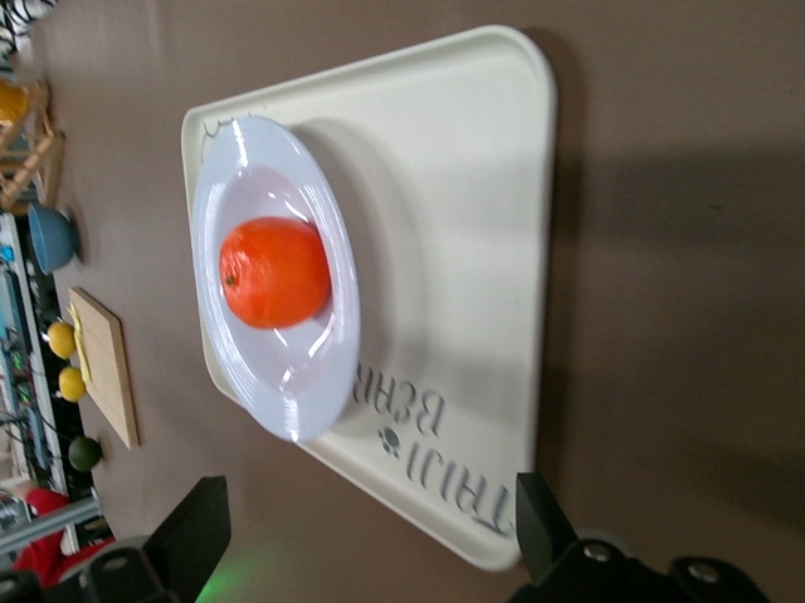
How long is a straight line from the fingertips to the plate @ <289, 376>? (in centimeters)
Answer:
21.5 cm, roughly.
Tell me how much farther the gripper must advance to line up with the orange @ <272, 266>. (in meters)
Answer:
Close to 0.133 m.
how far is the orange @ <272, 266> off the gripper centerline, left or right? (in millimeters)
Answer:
About 67 mm to the left.
